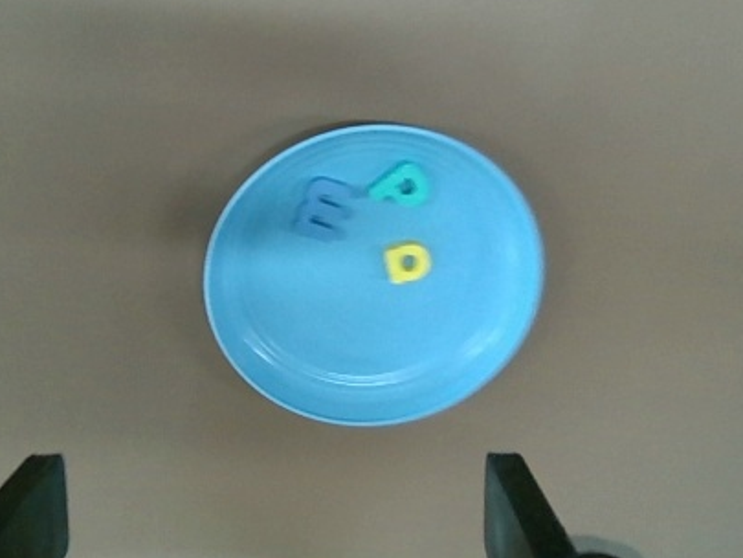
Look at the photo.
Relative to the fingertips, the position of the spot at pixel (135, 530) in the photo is lower.
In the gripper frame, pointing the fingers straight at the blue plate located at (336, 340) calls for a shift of 0.018 meters right and 0.049 meters down.
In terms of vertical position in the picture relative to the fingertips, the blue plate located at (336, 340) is further up.
